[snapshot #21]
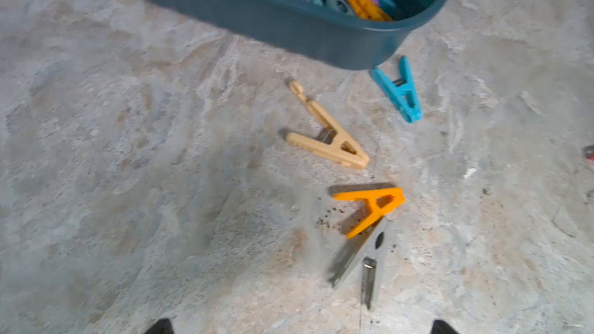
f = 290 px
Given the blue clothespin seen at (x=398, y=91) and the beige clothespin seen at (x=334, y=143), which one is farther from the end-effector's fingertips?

the blue clothespin

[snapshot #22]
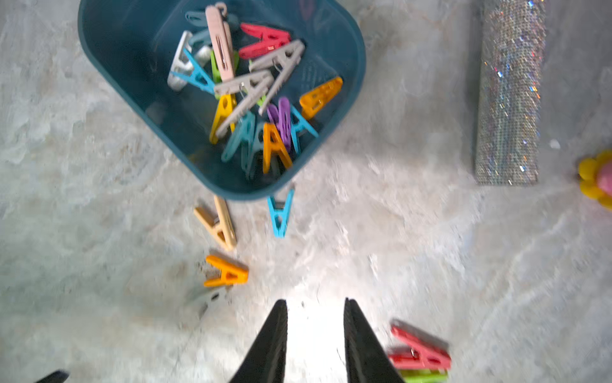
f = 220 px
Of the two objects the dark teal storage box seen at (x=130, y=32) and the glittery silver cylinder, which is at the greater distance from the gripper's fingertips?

the dark teal storage box

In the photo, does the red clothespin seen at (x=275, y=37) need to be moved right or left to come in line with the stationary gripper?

right

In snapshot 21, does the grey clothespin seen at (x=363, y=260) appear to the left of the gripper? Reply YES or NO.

NO

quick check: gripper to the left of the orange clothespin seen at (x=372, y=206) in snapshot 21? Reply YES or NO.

YES

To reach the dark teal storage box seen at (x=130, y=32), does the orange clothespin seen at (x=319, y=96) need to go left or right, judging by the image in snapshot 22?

left

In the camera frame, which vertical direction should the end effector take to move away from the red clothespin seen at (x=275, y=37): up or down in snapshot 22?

down

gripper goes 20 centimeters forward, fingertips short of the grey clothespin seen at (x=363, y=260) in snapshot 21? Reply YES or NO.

NO

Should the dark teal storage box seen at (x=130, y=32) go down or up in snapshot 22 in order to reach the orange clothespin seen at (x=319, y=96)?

down

